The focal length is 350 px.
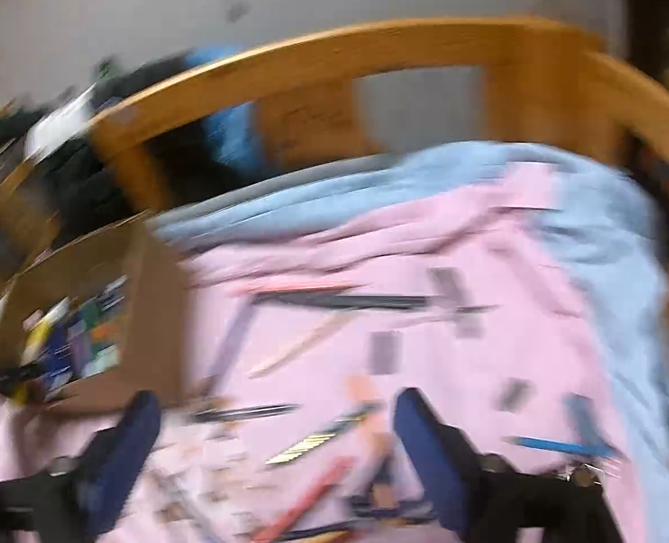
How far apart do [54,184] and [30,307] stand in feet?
0.662

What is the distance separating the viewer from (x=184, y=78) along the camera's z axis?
0.994ft

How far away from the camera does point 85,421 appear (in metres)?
0.302

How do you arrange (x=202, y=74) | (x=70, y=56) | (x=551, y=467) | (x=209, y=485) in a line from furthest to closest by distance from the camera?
(x=70, y=56)
(x=202, y=74)
(x=209, y=485)
(x=551, y=467)

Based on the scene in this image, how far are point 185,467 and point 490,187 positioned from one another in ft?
1.416

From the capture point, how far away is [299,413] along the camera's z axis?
0.971 feet

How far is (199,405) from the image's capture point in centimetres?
31.6

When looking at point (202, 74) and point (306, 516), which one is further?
point (202, 74)

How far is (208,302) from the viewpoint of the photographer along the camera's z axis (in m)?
0.387

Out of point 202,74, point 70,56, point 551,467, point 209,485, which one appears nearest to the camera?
point 551,467

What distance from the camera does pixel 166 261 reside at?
34.9cm

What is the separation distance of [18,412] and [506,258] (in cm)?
65.0

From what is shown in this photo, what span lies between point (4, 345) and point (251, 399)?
0.367m

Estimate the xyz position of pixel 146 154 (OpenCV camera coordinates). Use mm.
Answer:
(-227, -151, 373)

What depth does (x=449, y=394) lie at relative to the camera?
0.283m

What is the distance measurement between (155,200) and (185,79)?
172 mm

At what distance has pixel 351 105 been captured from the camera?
0.348 metres

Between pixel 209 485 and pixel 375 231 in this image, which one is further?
pixel 375 231

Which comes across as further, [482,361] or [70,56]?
[70,56]

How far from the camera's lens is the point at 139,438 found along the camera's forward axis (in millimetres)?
79

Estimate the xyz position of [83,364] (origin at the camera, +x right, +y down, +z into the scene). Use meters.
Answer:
(-0.283, 0.104, 0.312)

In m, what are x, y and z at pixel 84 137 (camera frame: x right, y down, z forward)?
(-0.378, -0.224, 0.415)

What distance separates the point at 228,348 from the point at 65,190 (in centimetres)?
32.1
